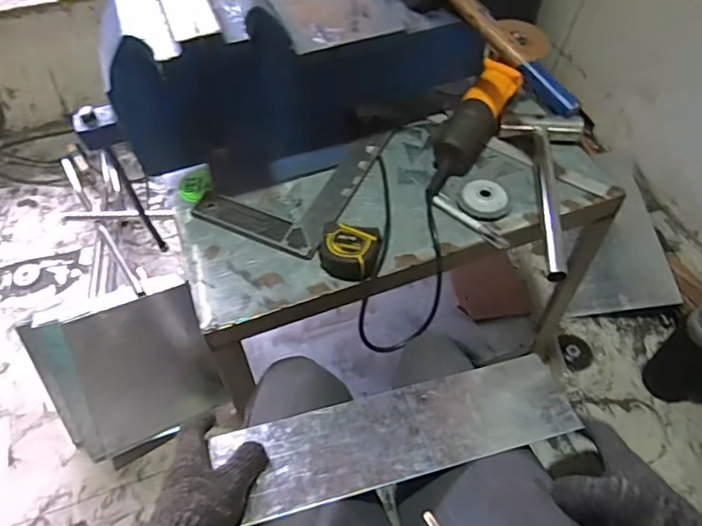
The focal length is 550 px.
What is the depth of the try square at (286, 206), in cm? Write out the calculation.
Edges: (191, 211), (391, 139)
Real span: about 31.8 cm
Apparent span = sqrt((391 - 191)^2 + (211 - 139)^2) = 213 px
Depth = focal length * real span / apparent span = 550 * 31.8 / 213 = 82.1 cm
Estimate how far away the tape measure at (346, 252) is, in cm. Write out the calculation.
Edges: (317, 248), (381, 248)
Real span: about 8.2 cm
Apparent span = 381 - 317 = 64 px
Depth = focal length * real span / apparent span = 550 * 8.2 / 64 = 70.5 cm
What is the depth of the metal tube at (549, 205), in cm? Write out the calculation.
Edges: (539, 129), (558, 281)
Real span: about 21.4 cm
Apparent span = sqrt((558 - 539)^2 + (281 - 129)^2) = 153 px
Depth = focal length * real span / apparent span = 550 * 21.4 / 153 = 76.9 cm
